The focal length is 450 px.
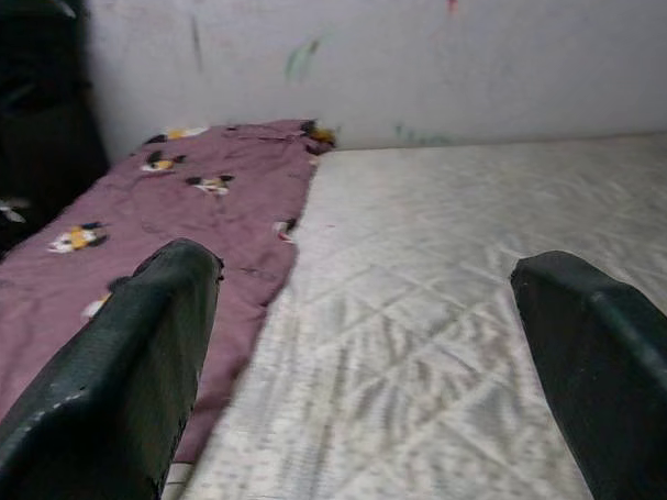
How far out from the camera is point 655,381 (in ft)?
0.200

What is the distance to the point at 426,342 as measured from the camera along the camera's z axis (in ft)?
2.140

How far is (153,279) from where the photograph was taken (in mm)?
76

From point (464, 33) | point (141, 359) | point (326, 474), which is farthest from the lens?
point (464, 33)

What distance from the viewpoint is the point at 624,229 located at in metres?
0.872

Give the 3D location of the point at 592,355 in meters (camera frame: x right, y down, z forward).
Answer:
(0.043, 0.017, 0.074)

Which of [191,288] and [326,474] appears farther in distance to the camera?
[326,474]

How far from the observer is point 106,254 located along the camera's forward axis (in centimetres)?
93.9

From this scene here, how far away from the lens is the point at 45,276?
2.944ft

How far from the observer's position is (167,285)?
0.075 metres

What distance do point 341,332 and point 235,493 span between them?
27.0 cm

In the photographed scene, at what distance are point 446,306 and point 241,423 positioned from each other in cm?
35.7

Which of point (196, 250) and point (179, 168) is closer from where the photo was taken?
point (196, 250)

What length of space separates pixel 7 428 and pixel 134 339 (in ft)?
0.055

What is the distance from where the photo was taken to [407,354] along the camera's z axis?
63.7cm

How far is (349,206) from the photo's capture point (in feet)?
3.477

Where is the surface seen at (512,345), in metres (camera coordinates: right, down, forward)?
(0.251, 0.134, 0.632)

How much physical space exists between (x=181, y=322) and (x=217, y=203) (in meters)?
1.041

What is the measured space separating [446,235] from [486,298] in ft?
0.685

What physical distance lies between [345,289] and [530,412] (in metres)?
0.349

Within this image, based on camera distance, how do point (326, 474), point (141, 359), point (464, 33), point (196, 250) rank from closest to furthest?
1. point (141, 359)
2. point (196, 250)
3. point (326, 474)
4. point (464, 33)

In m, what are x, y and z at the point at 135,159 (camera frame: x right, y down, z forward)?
(-0.594, -0.271, 1.353)

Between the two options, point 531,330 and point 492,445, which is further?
point 492,445
